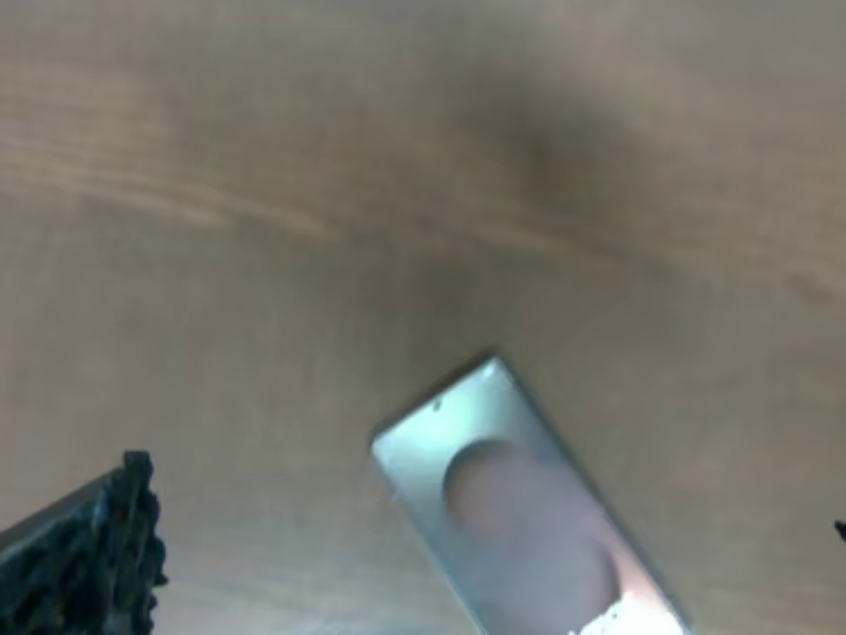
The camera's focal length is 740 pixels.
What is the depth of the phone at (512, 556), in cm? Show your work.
Physical size ≈ 7.7 cm
Edge pixels: (456, 594), (597, 499)
Apparent size = √((597 − 456)² + (594 − 499)²) = 170 px
Depth = focal length × physical size / apparent size = 740 × 7.7 / 170 = 33.5 cm
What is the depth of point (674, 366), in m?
0.39
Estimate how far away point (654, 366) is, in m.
0.39
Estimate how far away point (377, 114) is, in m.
0.42
